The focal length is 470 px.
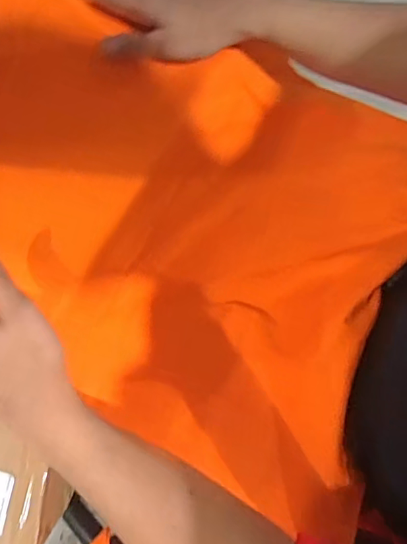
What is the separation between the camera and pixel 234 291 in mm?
503

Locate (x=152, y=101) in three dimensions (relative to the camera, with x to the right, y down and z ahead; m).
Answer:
(-0.051, -0.167, 0.425)

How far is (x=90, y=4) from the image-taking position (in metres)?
0.43

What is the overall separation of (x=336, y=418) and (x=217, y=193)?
0.24m

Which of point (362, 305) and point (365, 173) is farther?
point (365, 173)

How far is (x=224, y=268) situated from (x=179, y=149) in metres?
0.14

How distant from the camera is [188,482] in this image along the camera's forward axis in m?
0.36

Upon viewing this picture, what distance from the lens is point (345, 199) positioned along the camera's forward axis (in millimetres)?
513

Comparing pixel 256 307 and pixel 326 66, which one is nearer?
pixel 326 66

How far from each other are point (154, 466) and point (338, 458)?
0.16 m

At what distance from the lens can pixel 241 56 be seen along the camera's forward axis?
1.460 ft

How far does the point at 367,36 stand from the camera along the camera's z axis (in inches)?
16.32

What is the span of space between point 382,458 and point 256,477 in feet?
0.37

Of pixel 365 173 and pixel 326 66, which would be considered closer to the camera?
pixel 326 66

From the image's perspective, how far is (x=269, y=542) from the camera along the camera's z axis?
1.183ft

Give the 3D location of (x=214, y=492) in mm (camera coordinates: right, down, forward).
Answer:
(3, 153, 370)

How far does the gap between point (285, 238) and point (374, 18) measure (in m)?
0.22

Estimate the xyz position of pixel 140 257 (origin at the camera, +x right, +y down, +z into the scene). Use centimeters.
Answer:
(-6.3, -1.9, 44.3)

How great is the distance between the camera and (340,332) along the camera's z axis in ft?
1.42

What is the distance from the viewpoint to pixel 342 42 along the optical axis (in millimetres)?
417

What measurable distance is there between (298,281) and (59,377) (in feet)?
0.84
